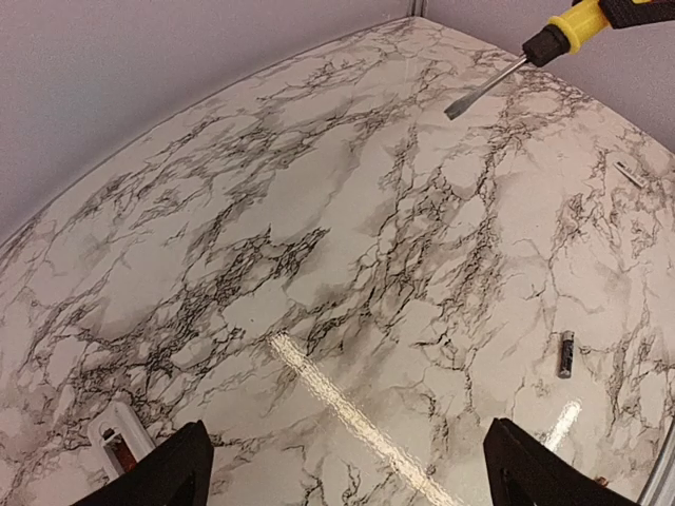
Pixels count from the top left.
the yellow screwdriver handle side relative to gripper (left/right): right
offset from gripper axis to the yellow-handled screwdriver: right: 92 mm, up: 130 mm
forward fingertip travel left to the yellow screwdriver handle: 74 mm
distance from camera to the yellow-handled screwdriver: 109 mm
